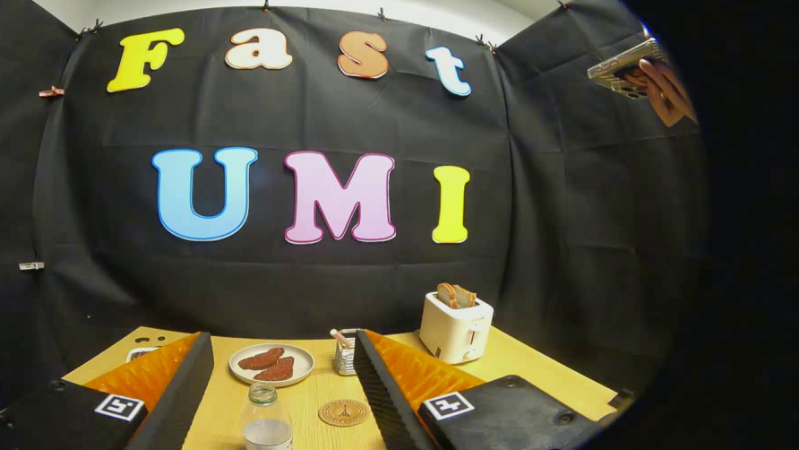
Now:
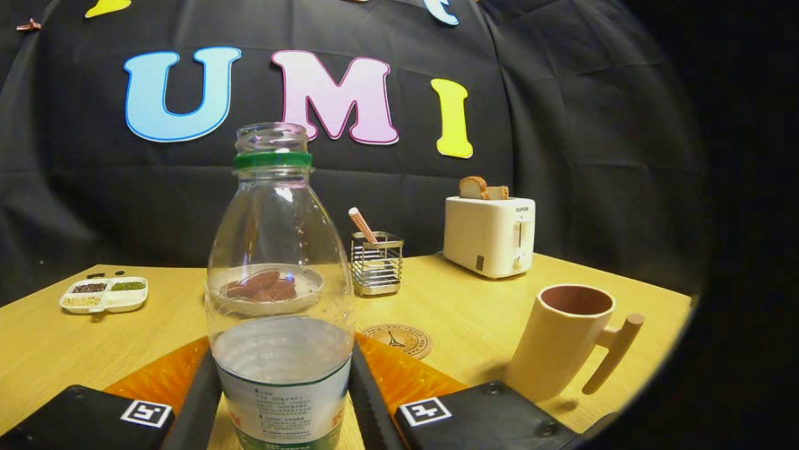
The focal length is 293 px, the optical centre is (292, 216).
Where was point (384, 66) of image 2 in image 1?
[390, 161]
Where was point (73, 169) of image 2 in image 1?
[115, 251]
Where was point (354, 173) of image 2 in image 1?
[353, 267]
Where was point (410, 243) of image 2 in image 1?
[398, 322]
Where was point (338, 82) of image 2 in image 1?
[344, 184]
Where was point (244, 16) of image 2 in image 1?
[260, 103]
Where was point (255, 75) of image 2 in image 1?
[270, 176]
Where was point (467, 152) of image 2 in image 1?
[461, 237]
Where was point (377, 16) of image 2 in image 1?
[388, 96]
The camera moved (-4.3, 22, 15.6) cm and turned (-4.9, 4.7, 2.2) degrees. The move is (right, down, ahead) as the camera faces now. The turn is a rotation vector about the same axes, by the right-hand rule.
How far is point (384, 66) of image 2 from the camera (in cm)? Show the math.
In image 1: (390, 161)
Lens distortion: too large to triangulate
Depth ≈ 73.6 cm
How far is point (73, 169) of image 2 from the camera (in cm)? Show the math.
In image 1: (115, 251)
Lens distortion: too large to triangulate
Depth ≈ 60.2 cm
